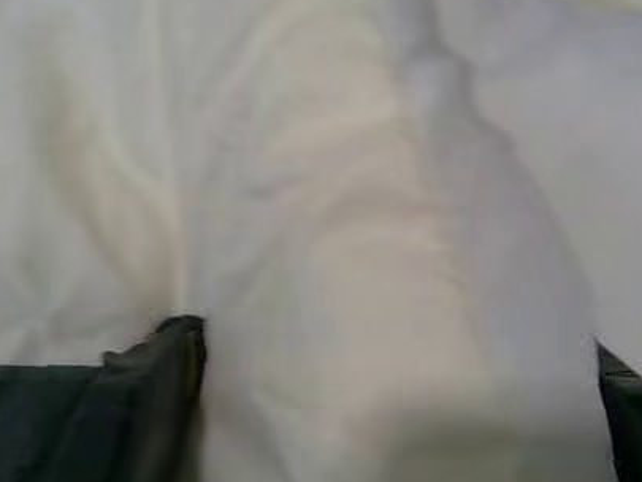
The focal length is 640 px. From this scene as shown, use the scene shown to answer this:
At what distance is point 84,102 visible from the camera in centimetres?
13.4

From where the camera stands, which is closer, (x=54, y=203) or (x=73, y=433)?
(x=73, y=433)

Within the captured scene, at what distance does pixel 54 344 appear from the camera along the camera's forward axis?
10.9 centimetres

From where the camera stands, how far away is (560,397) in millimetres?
71

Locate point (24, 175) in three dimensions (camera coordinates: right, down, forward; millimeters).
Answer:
(-59, -13, 126)

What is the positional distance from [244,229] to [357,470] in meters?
0.040

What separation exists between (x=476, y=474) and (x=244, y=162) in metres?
0.056

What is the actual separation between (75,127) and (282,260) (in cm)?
7.0

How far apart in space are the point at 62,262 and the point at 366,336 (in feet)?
0.228

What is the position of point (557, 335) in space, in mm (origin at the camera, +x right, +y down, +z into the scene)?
(27, 11, 74)

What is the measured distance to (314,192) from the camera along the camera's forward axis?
0.282 ft

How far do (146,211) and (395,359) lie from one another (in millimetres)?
69

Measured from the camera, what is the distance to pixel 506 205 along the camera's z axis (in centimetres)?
8.2

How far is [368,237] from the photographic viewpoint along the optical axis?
7.8 centimetres

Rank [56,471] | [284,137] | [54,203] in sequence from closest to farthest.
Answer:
[56,471] → [284,137] → [54,203]

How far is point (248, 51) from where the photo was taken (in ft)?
0.345

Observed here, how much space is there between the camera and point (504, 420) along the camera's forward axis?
6.8 centimetres

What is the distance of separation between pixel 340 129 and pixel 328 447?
1.67 inches

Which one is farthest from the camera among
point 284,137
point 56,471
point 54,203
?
point 54,203

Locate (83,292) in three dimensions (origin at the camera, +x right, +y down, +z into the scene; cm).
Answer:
(-4.3, 0.9, 11.5)

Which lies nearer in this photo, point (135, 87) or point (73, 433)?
point (73, 433)

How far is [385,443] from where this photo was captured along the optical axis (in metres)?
0.068
